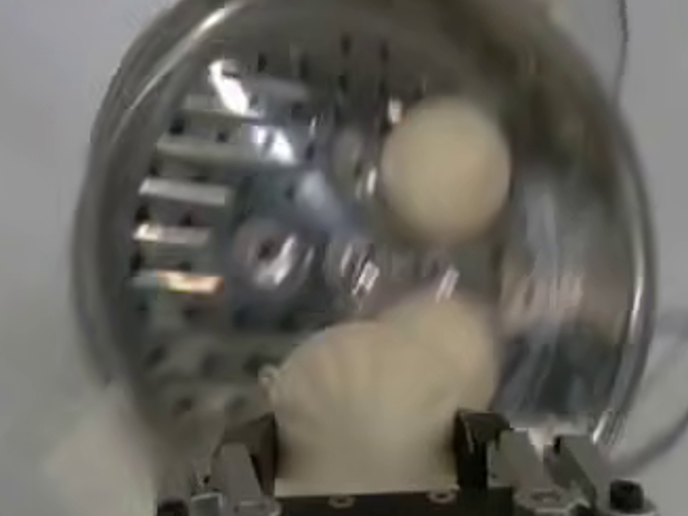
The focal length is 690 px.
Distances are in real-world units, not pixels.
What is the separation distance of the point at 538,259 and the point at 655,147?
1.245 feet

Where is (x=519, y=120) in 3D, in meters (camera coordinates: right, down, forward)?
(0.096, -0.075, 0.384)

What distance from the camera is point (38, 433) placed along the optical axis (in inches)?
17.67

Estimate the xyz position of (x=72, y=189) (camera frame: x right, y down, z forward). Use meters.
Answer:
(-0.189, -0.047, 0.476)

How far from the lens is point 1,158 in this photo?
18.06 inches

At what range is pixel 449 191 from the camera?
13.99 inches

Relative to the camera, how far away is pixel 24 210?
1.513 feet

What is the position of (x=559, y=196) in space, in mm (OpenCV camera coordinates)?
(117, -34, 382)

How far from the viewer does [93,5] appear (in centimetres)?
49.5

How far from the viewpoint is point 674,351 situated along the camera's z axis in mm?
659

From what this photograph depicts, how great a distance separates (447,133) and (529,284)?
94 mm

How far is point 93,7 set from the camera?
0.49 m

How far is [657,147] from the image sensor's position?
684mm

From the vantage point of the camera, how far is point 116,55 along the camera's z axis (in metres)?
0.50
